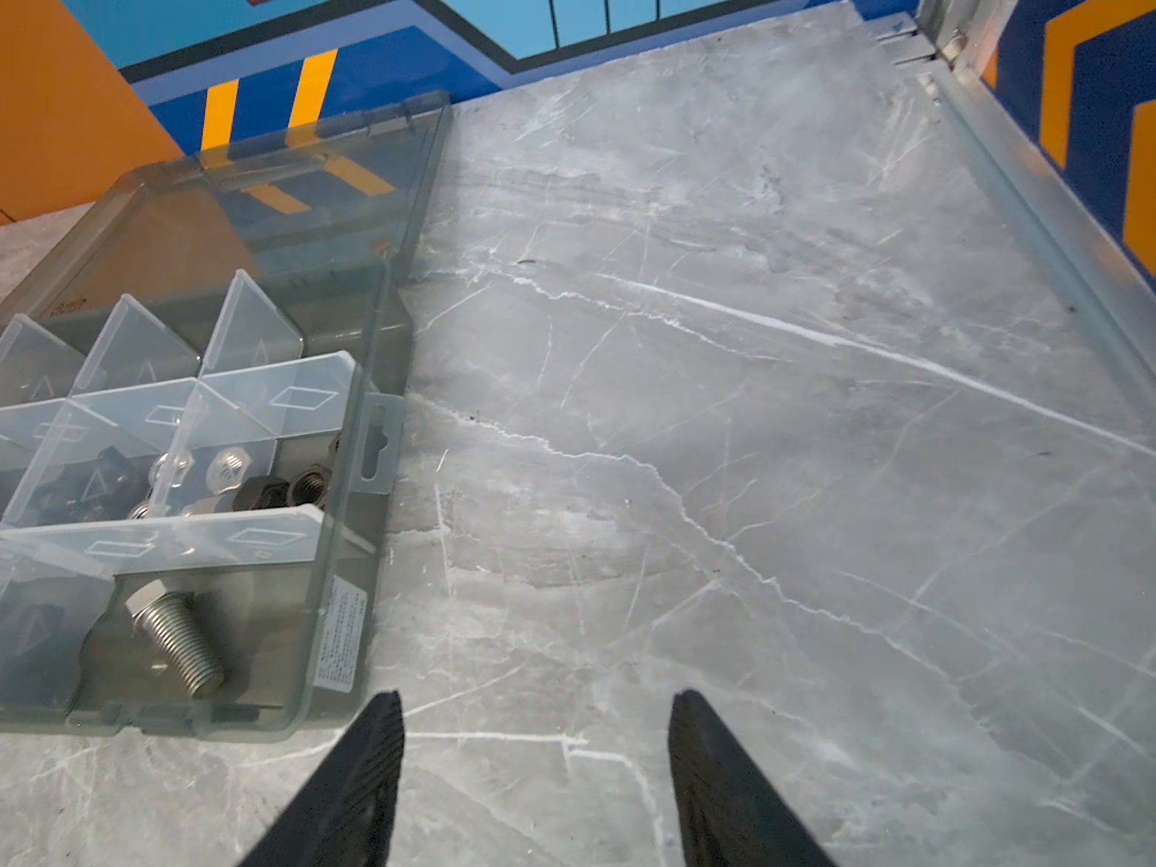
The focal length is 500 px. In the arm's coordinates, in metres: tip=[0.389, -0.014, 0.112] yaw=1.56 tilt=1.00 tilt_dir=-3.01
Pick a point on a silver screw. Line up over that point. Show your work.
Silver screw: at (179, 640)
Spot straight below the gripper: (590, 725)
Gap right in the image ≈ -0.171 m
Gap up in the image ≈ 0.032 m
Image right, in the arm's axes = (cos(yaw), sin(yaw)) = (cos(1.56), sin(1.56)) = (0.011, 1.000)
Image up, in the arm's axes = (-sin(yaw), cos(yaw)) = (-1.000, 0.011)
Move = gap right * image right + gap up * image up = -0.171 * (0.011, 1.000) + 0.032 * (-1.000, 0.011) = (-0.034, -0.171) m
Goal = tip + move = (0.389, -0.014) + (-0.034, -0.171) = (0.355, -0.185) m
Distance to move = sqrt((-0.034)^2 + (-0.171)^2) = 0.174 m
Lined up already (within 0.02 m)? 0.174 >= 0.02, so no
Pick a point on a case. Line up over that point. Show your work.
Case: at (344, 555)
Spot straight below the gripper: (590, 725)
Gap right in the image ≈ -0.085 m
Gap up in the image ≈ 0.054 m
Image right, in the arm's axes = (cos(yaw), sin(yaw)) = (cos(1.56), sin(1.56)) = (0.011, 1.000)
Image up, in the arm's axes = (-sin(yaw), cos(yaw)) = (-1.000, 0.011)
Move = gap right * image right + gap up * image up = -0.085 * (0.011, 1.000) + 0.054 * (-1.000, 0.011) = (-0.055, -0.084) m
Goal = tip + move = (0.389, -0.014) + (-0.055, -0.084) = (0.334, -0.098) m
Distance to move = sqrt((-0.055)^2 + (-0.084)^2) = 0.100 m
Lined up already (within 0.02 m)? 0.100 >= 0.02, so no
